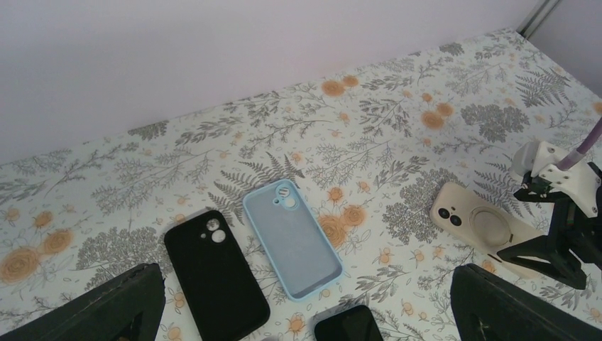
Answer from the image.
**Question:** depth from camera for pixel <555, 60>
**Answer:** approx. 70.0 centimetres

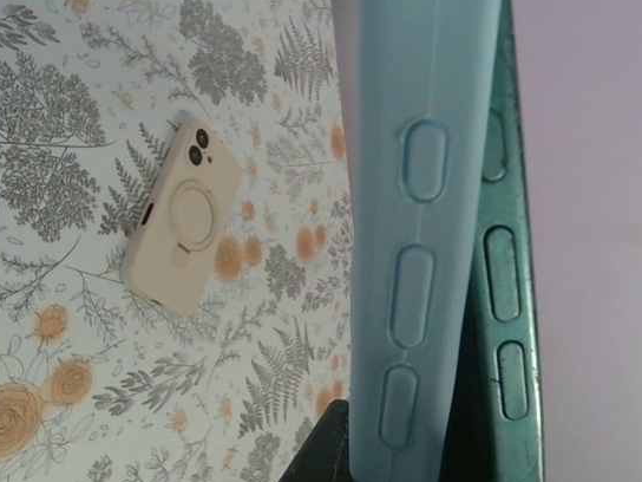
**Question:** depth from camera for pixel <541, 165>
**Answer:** approx. 67.1 centimetres

